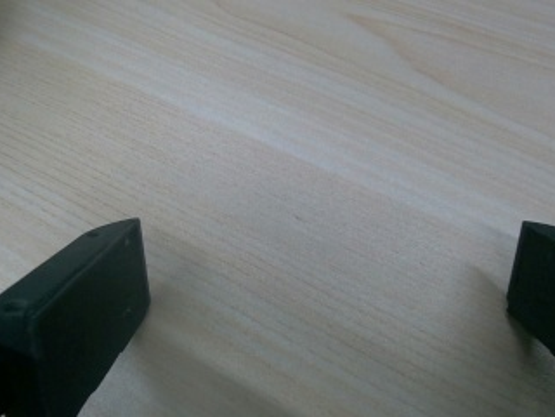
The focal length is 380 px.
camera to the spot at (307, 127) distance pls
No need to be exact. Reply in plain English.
Maybe 12 cm.
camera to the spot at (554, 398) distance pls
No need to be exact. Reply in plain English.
Maybe 8 cm.
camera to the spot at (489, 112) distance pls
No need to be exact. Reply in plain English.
Maybe 12 cm.
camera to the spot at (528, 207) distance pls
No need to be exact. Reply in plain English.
Maybe 10 cm.
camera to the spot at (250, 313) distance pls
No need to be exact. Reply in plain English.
Maybe 9 cm.
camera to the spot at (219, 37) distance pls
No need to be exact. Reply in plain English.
Maybe 14 cm.
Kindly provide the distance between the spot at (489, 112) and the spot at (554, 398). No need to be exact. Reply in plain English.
They're about 8 cm apart.
